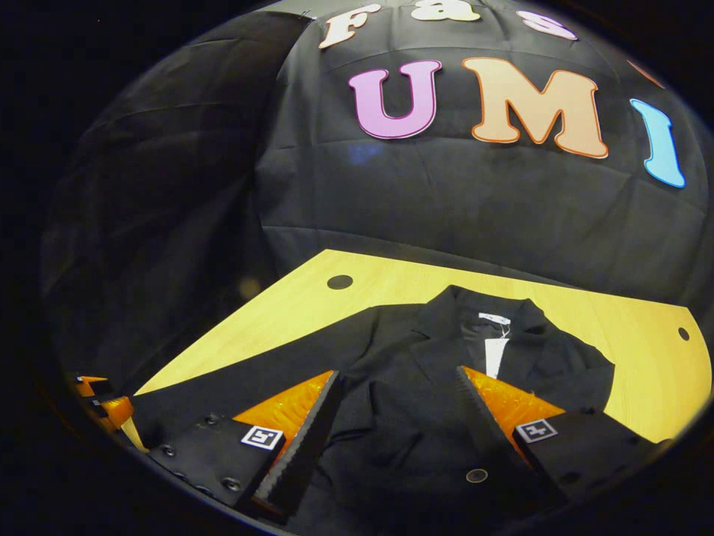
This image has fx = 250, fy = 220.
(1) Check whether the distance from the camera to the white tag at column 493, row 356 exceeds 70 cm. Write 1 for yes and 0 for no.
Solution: 0
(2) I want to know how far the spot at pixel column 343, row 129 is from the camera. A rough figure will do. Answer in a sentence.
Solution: From where the picture was taken, the spot at pixel column 343, row 129 is about 68 cm away.
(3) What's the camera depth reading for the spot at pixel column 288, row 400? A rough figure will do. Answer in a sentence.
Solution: Relative to the camera, the spot at pixel column 288, row 400 sits at a depth of 10 cm.
